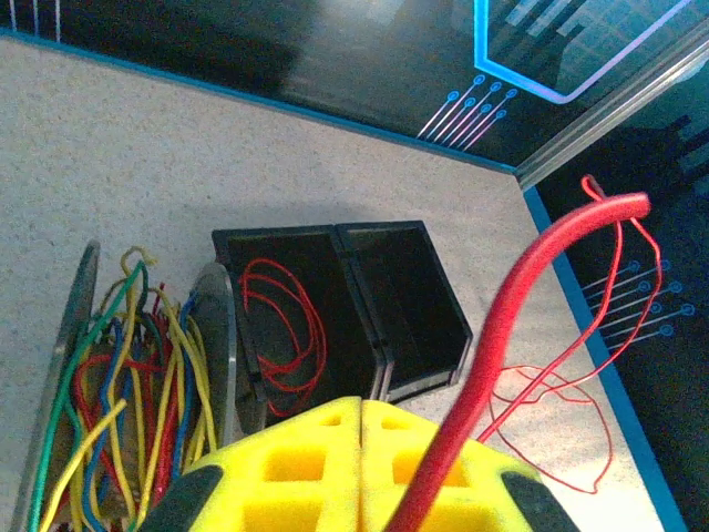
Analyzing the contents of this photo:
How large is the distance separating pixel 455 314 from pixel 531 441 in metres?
0.217

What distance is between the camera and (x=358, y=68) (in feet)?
1.886

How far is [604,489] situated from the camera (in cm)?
55.8

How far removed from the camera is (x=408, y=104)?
25.75 inches

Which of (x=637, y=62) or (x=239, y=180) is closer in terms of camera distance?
(x=239, y=180)

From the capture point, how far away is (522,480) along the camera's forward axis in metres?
0.061

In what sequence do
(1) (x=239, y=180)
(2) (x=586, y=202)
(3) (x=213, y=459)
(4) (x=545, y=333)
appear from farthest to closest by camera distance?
(2) (x=586, y=202) > (4) (x=545, y=333) > (1) (x=239, y=180) > (3) (x=213, y=459)

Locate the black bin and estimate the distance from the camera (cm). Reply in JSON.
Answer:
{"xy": [432, 321], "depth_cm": 47.7}

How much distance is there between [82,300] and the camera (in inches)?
7.06

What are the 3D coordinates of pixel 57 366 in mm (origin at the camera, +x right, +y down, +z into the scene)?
(-108, 37, 155)

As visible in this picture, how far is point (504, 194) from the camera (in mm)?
773

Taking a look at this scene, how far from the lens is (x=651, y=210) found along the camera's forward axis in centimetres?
68.3

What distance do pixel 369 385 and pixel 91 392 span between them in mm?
239

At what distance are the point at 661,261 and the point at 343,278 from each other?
1.834ft

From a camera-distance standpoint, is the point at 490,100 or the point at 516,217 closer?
the point at 490,100

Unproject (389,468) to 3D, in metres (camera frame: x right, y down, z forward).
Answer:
(0.005, 0.030, 0.065)

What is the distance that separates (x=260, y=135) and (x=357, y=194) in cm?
14.3

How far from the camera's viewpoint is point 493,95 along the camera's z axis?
672 millimetres
